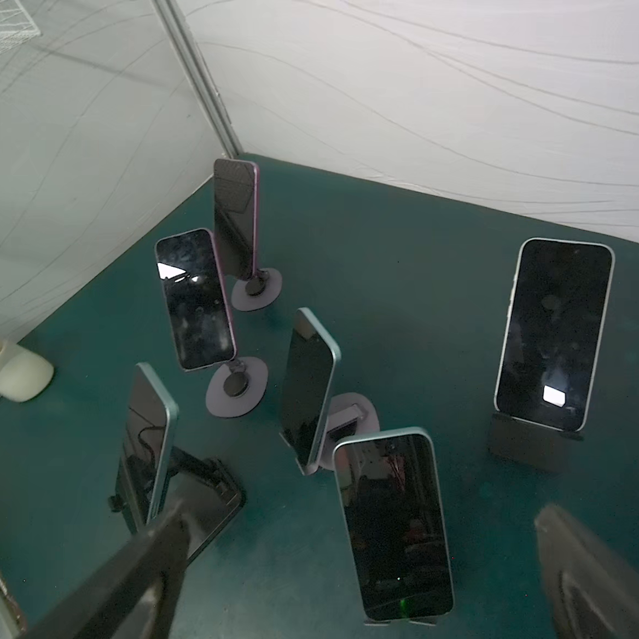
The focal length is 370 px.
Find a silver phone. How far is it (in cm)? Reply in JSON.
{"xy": [382, 463], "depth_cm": 25.8}
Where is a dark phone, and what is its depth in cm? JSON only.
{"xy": [561, 288], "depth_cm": 31.0}
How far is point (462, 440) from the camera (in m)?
0.392
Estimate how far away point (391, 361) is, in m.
0.464
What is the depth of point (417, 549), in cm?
27.1
